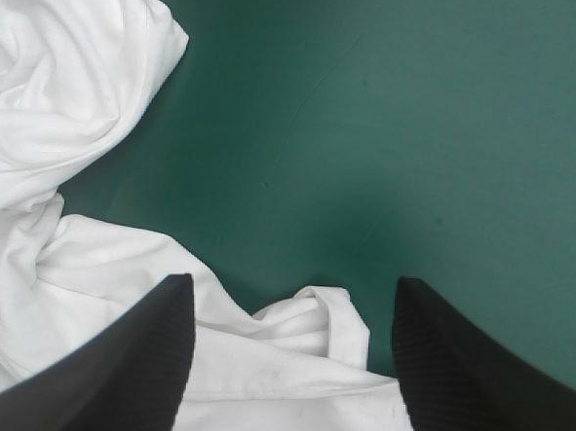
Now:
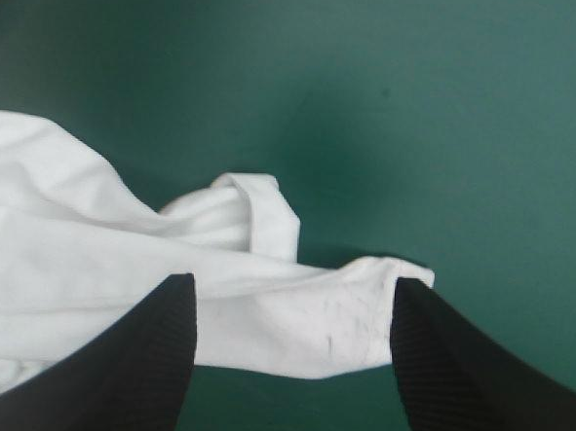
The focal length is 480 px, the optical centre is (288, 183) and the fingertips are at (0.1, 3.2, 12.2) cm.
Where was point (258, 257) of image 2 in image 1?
[335, 362]
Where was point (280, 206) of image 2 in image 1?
[352, 317]
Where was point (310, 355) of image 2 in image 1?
out of view
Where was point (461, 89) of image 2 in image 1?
[505, 222]
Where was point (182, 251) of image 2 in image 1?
[273, 353]
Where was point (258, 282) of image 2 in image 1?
[335, 386]
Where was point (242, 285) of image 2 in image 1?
[321, 388]
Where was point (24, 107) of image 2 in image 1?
[149, 225]
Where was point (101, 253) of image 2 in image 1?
[205, 351]
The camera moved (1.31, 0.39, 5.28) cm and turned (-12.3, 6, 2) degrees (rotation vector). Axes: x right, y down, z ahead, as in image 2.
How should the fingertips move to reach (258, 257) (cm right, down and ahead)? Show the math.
Same point in image 1: (335, 362)
Lens distortion: small
Without the rotation = (335, 362) rotated by (12.3, -6, -2) degrees = (287, 250)
Disparity in x = 287 − 258 = 29 px
Pixels from centre = 287 − 288 = -1 px
Depth = (focal length × move right − pixels from centre × move ahead) ÷ disparity = (480 × 1.31 − (-1) × 5.28) ÷ 29 = (628.8 − (-5.28)) ÷ 29 = 634.08 ÷ 29 = 21.9 cm
Right of the camera = (x − centre x) × depth ÷ focal length = (258 − 288) × 21.9 ÷ 480 = -1.4 cm
Down from the camera = (y − centre y) × depth ÷ focal length = (257 − 183) × 21.9 ÷ 480 = 3.4 cm
Offset = (right, down, depth) − fingertips = (-1.4, 3.4, 21.9) − (0.1, 3.2, 12.2) = (-1.5, 0.2, 9.7) cm
Between the fingers? no
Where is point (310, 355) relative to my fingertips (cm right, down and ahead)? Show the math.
Same point in image 1: out of view, so can't triangulate
Depth ≈ 23.1 cm
Right of the camera = (x − centre x) × depth ÷ focal length = (310 − 288) × 23.1 ÷ 480 = 1.1 cm
Down from the camera = (y − centre y) × depth ÷ focal length = (355 − 183) × 23.1 ÷ 480 = 8.3 cm
Offset = (right, down, depth) − fingertips = (1.1, 8.3, 23.1) − (0.1, 3.2, 12.2) = (1.0, 5.1, 10.9) cm
Between the fingers? no
